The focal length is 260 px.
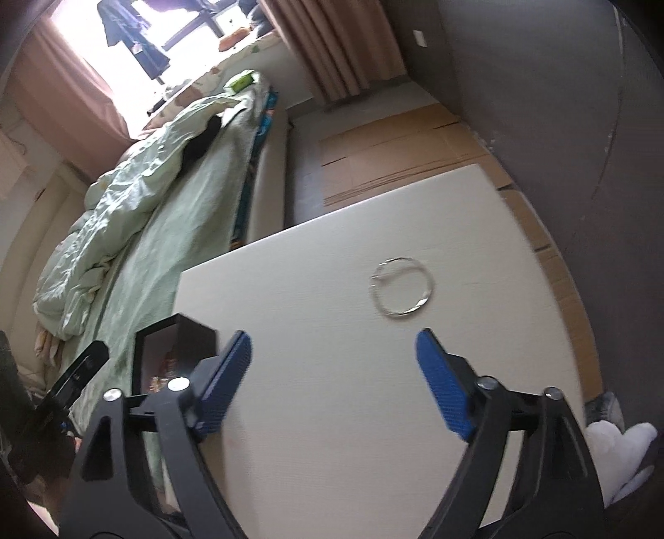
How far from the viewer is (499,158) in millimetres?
719

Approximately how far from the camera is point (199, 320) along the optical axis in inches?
11.56

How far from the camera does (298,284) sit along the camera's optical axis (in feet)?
0.844

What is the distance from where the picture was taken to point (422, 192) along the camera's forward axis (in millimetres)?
247

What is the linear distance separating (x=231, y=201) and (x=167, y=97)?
1773 millimetres

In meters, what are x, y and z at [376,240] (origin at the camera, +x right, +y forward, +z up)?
(0.042, 0.244, 0.024)

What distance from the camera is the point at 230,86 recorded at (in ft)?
3.021

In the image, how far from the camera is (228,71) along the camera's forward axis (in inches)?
45.05

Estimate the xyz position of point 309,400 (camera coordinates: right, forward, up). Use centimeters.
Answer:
(-2.0, 19.2, -11.3)

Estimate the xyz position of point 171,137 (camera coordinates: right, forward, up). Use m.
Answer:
(-0.505, 0.605, 0.403)

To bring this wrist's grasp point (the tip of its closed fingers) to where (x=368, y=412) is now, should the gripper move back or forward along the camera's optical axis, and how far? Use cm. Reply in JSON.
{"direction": "forward", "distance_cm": 4.0}

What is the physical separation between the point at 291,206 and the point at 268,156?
0.792 ft

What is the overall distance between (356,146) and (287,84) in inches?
28.95

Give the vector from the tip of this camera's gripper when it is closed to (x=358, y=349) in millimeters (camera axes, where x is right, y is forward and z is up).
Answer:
(20, 70, -32)

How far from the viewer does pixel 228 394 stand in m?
0.078

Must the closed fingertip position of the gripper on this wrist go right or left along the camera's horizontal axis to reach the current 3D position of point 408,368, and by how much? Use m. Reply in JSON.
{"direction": "right", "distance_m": 0.056}

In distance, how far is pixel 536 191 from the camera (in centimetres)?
54.8

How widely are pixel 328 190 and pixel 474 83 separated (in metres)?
0.724

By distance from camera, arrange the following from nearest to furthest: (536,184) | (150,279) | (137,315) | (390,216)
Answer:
(390,216) → (137,315) → (150,279) → (536,184)

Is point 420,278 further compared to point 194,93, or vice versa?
point 194,93

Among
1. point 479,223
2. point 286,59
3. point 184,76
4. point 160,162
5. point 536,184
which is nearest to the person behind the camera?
point 479,223

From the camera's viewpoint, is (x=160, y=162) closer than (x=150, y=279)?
No

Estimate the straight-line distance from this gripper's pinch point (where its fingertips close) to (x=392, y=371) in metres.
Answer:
0.080

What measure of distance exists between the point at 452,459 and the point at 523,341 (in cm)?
9.9

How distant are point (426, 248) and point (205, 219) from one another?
0.429 meters

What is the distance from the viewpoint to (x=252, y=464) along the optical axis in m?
0.175
